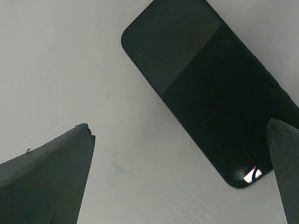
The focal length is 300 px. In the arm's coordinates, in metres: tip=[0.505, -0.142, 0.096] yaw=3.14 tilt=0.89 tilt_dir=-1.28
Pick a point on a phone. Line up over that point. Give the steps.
Phone: pixel (217, 81)
Spot straight below the gripper: (213, 112)
Offset right in the image ≈ 0.003 m
Offset up in the image ≈ 0.022 m
Image right, in the arm's axes = (cos(yaw), sin(yaw)) = (cos(3.14), sin(3.14)) = (-1.000, 0.002)
Image up, in the arm's axes = (-sin(yaw), cos(yaw)) = (-0.002, -1.000)
Move = offset right × image right + offset up × image up = 0.003 × (-1.000, 0.002) + 0.022 × (-0.002, -1.000) = (-0.003, -0.022) m
Goal = tip + move = (0.505, -0.142) + (-0.003, -0.022) = (0.502, -0.164) m
Distance to move = √((-0.003)² + (-0.022)²) = 0.022 m
Already lined up (within 0.02 m)? 0.022 ≥ 0.02, so no
